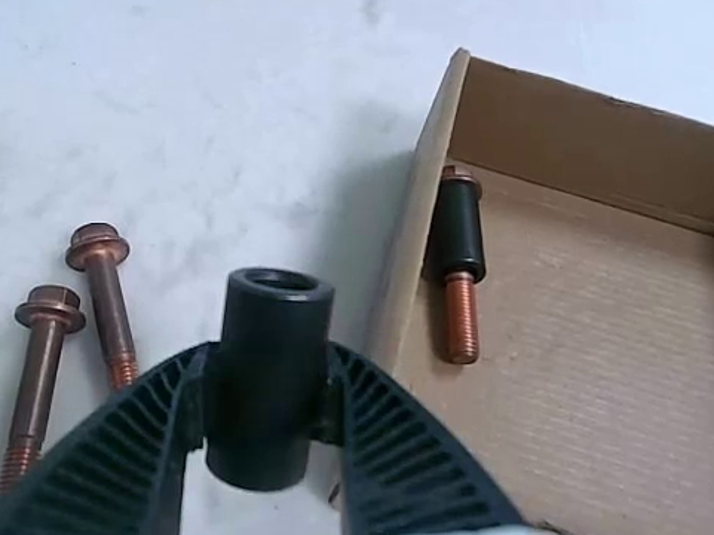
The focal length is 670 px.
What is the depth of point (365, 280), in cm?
24.3
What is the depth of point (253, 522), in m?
0.19
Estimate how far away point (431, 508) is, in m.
0.09
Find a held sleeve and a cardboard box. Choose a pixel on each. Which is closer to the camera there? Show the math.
Held sleeve: at (273, 320), depth ≈ 11.7 cm
Cardboard box: at (637, 155), depth ≈ 24.5 cm
Comparison: 11.7 < 24.5
Closer: held sleeve
